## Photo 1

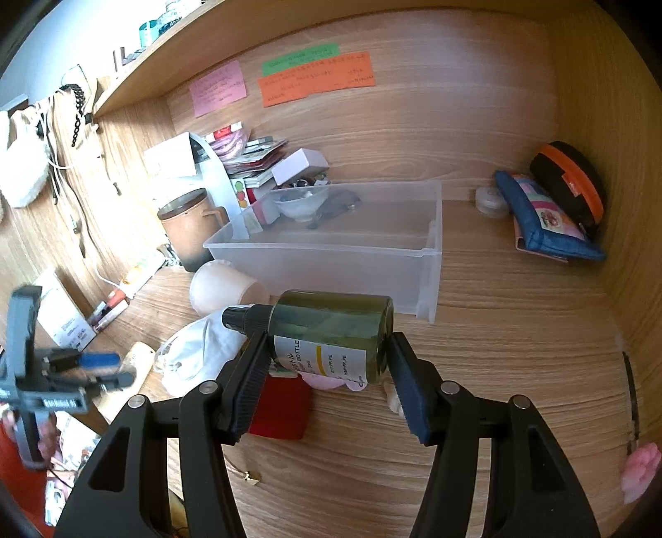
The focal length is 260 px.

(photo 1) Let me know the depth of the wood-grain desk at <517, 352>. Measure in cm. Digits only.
17.0
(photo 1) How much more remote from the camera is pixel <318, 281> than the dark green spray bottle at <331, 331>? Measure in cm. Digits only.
14.7
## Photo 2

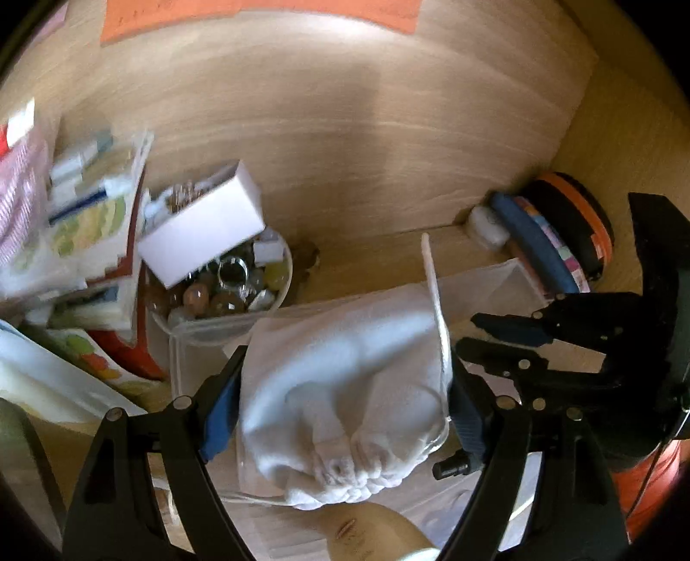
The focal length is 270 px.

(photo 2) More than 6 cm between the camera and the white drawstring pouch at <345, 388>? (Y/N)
Y
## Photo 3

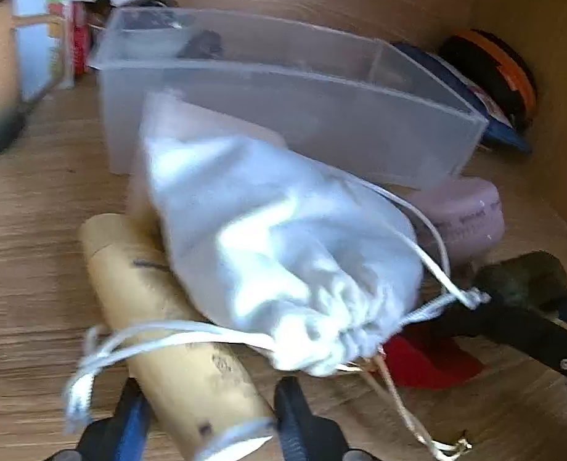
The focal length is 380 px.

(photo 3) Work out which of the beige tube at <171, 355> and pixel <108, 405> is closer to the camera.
beige tube at <171, 355>
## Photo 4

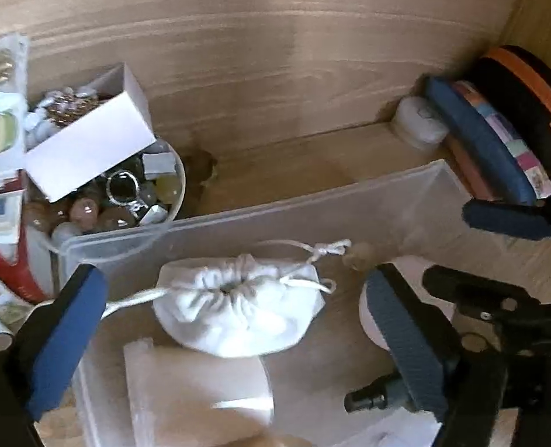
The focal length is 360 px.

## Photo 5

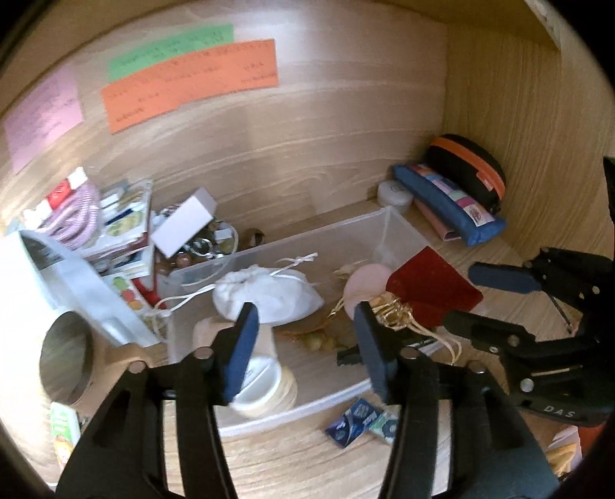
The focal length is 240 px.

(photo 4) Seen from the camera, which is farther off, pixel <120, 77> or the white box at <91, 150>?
pixel <120, 77>
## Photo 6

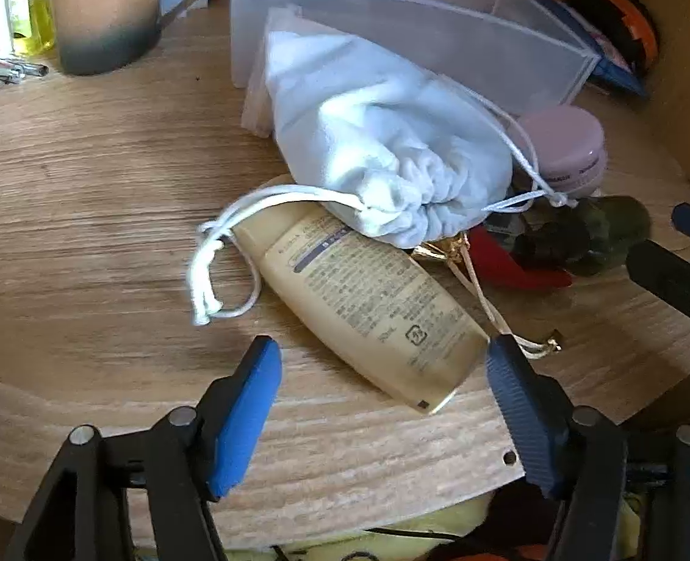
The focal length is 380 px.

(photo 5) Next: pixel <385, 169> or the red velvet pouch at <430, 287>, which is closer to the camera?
red velvet pouch at <430, 287>
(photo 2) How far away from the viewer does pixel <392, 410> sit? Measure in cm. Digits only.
7.9
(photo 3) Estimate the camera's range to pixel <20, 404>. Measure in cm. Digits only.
11.3
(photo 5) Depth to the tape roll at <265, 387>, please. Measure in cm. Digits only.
11.0
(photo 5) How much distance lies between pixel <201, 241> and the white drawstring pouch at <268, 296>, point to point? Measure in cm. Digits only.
11.4
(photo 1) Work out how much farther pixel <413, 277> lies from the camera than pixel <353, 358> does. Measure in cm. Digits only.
10.0
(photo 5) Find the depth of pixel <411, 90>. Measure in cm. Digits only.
29.2
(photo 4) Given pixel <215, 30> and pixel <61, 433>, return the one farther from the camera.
pixel <215, 30>
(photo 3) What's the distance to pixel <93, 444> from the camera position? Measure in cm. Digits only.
7.1
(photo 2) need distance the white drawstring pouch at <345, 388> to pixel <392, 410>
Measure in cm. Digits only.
1.9
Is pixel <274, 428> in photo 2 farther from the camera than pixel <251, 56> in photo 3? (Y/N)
N
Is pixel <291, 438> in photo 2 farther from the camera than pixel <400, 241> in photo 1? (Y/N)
N
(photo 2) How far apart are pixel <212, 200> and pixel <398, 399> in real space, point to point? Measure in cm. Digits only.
11.4
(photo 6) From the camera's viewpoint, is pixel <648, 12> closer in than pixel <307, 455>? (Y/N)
N
